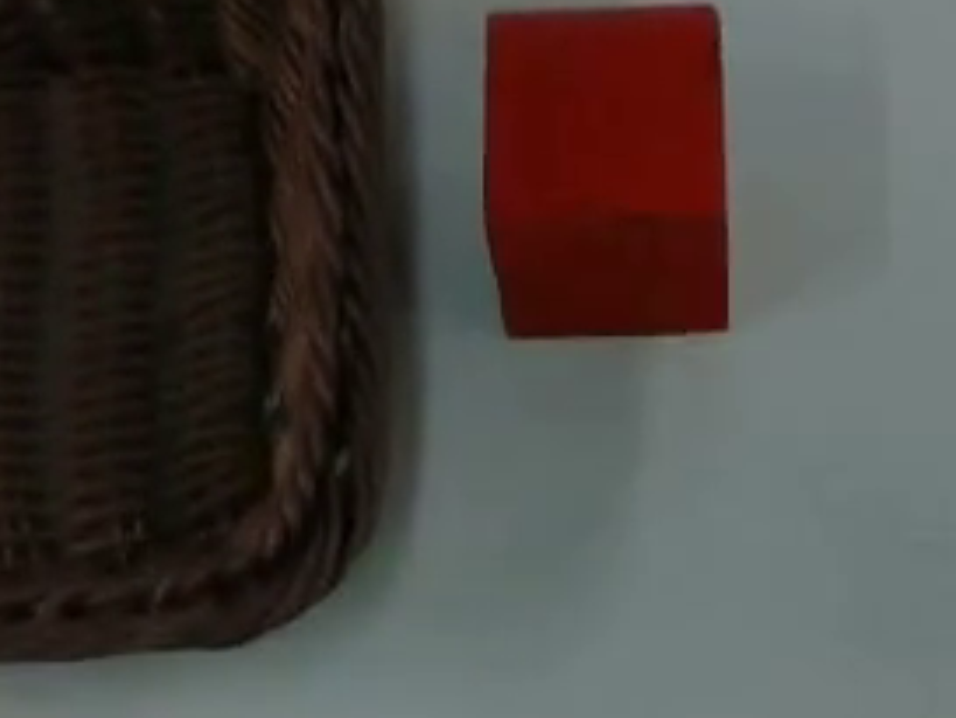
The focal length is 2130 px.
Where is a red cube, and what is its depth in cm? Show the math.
Location: (611, 173)
Opposite edges: (600, 13), (610, 335)
Size in pixels = √((610 - 600)² + (335 - 13)²) = 322 px
Physical size ≈ 6.5 cm
Depth = focal length · physical size / size in pixels = 2130 · 6.5 / 322 = 43.0 cm
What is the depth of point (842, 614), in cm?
42.7
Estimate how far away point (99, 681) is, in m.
0.437
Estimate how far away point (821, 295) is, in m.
0.455
